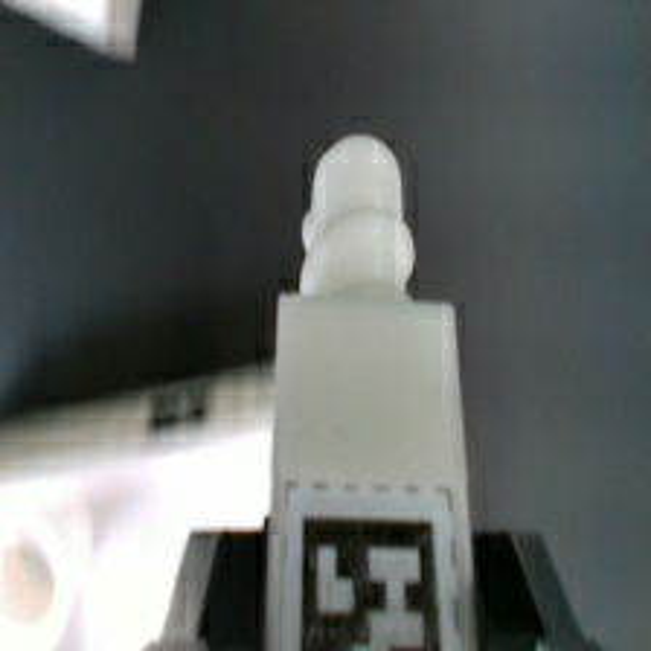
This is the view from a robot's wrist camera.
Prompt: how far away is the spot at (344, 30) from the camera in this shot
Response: 0.178m.

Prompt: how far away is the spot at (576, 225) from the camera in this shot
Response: 0.206m.

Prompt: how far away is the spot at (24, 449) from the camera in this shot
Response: 0.182m.

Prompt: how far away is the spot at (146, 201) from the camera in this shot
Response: 0.178m.

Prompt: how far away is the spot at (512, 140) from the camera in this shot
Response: 0.193m.

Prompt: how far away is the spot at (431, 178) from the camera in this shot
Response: 0.191m.

